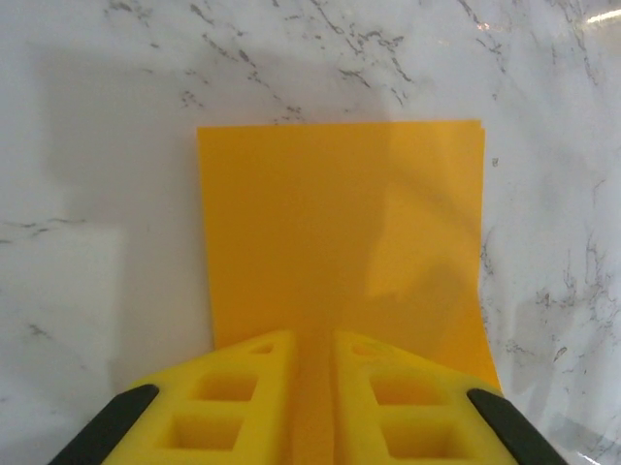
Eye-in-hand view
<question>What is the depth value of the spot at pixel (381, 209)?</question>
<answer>roughly 10.3 cm</answer>
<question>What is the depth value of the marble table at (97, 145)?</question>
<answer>roughly 6.3 cm</answer>
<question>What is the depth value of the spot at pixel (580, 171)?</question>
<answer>roughly 17.8 cm</answer>
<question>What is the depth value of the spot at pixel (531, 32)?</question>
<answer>roughly 13.5 cm</answer>
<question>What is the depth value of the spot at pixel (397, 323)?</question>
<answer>roughly 11.4 cm</answer>
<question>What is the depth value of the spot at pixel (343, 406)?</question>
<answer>roughly 6.1 cm</answer>
